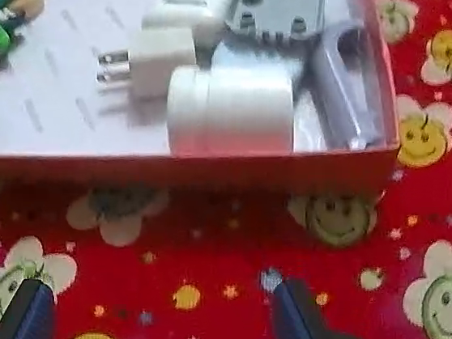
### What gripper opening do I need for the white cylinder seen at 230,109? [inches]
1.2 in

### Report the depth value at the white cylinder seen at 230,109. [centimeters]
16.7 cm

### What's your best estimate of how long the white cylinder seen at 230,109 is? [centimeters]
4.3 cm

